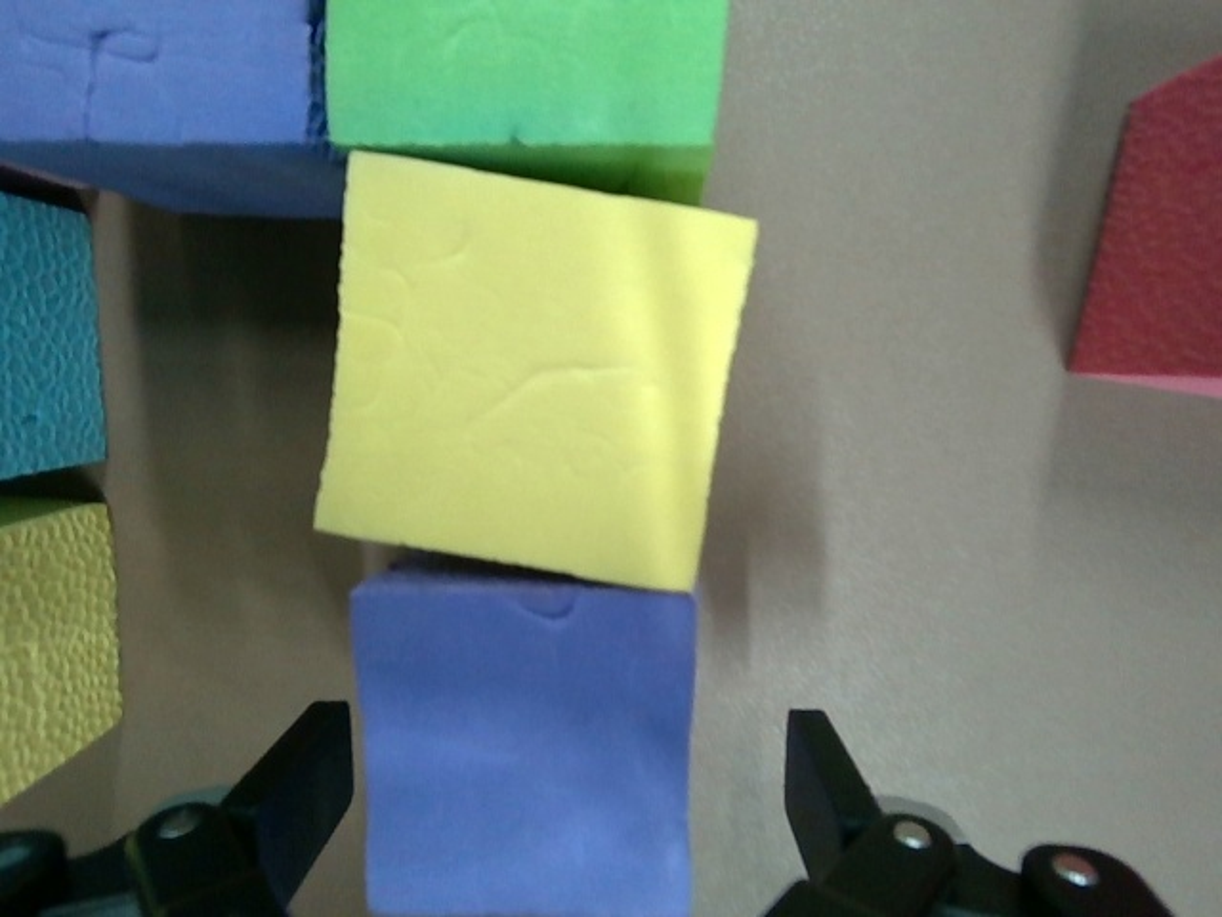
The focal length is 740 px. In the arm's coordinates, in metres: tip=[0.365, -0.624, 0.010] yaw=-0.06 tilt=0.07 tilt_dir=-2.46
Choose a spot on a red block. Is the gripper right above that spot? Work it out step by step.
Red block: at (1152, 319)
Going straight down, the gripper lands at: (570, 746)
Gap right in the picture ≈ 0.117 m
Gap up in the picture ≈ 0.091 m
Picture right, in the arm's axes = (cos(yaw), sin(yaw)) = (cos(-0.06), sin(-0.06)) = (0.998, -0.060)
Picture up, in the arm's axes = (-sin(yaw), cos(yaw)) = (0.060, 0.998)
Move = gap right × picture right + gap up × picture up = 0.117 × (0.998, -0.060) + 0.091 × (0.060, 0.998) = (0.122, 0.084) m
Target = tip + move = (0.365, -0.624) + (0.122, 0.084) = (0.487, -0.540) m
Length of the move = √(0.122² + 0.084²) = 0.148 m
Lined up (within 0.02 m)? 0.148 ≥ 0.02, so no
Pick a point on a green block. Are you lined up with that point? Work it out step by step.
Green block: at (592, 94)
Going straight down, the gripper lands at: (570, 746)
Gap right in the picture ≈ 0.012 m
Gap up in the picture ≈ 0.123 m
Picture right, in the arm's axes = (cos(yaw), sin(yaw)) = (cos(-0.06), sin(-0.06)) = (0.998, -0.060)
Picture up, in the arm's axes = (-sin(yaw), cos(yaw)) = (0.060, 0.998)
Move = gap right × picture right + gap up × picture up = 0.012 × (0.998, -0.060) + 0.123 × (0.060, 0.998) = (0.019, 0.122) m
Target = tip + move = (0.365, -0.624) + (0.019, 0.122) = (0.384, -0.502) m
Length of the move = √(0.019² + 0.122²) = 0.123 m
Lined up (within 0.02 m)? 0.123 ≥ 0.02, so no
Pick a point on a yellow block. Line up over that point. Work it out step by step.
Yellow block: at (531, 362)
Going straight down, the gripper lands at: (570, 746)
Gap right in the picture ≈ 0.002 m
Gap up in the picture ≈ 0.085 m
Picture right, in the arm's axes = (cos(yaw), sin(yaw)) = (cos(-0.06), sin(-0.06)) = (0.998, -0.060)
Picture up, in the arm's axes = (-sin(yaw), cos(yaw)) = (0.060, 0.998)
Move = gap right × picture right + gap up × picture up = 0.002 × (0.998, -0.060) + 0.085 × (0.060, 0.998) = (0.007, 0.085) m
Target = tip + move = (0.365, -0.624) + (0.007, 0.085) = (0.372, -0.539) m
Length of the move = √(0.007² + 0.085²) = 0.085 m
Already lined up (within 0.02 m)? 0.085 ≥ 0.02, so no
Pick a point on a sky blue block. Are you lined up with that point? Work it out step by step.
Sky blue block: at (527, 702)
Going straight down, the gripper lands at: (570, 746)
Gap right in the picture ≈ -0.002 m
Gap up in the picture ≈ 0.029 m
Picture right, in the arm's axes = (cos(yaw), sin(yaw)) = (cos(-0.06), sin(-0.06)) = (0.998, -0.060)
Picture up, in the arm's axes = (-sin(yaw), cos(yaw)) = (0.060, 0.998)
Move = gap right × picture right + gap up × picture up = -0.002 × (0.998, -0.060) + 0.029 × (0.060, 0.998) = (0.000, 0.029) m
Target = tip + move = (0.365, -0.624) + (0.000, 0.029) = (0.365, -0.595) m
Length of the move = √(0.000² + 0.029²) = 0.029 m
Lined up (within 0.02 m)? 0.029 ≥ 0.02, so no
